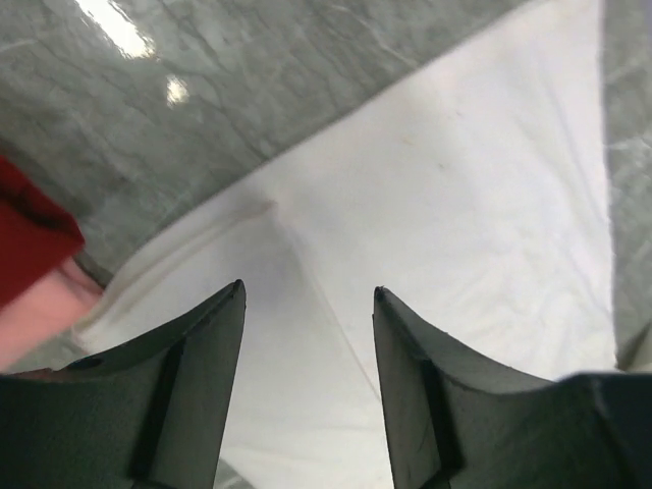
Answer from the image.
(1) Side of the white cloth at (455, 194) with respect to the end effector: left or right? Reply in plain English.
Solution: Relative to the end effector, the white cloth at (455, 194) falls on the right.
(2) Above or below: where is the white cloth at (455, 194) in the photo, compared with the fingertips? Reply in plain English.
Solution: The white cloth at (455, 194) appears above the fingertips in the photo.
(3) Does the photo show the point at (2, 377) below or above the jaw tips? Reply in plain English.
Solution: The point at (2, 377) appears below the jaw tips in the photo.
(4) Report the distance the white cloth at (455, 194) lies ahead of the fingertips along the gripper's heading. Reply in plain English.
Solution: The approach depth from the fingertips to the white cloth at (455, 194) is about 0.125 m.
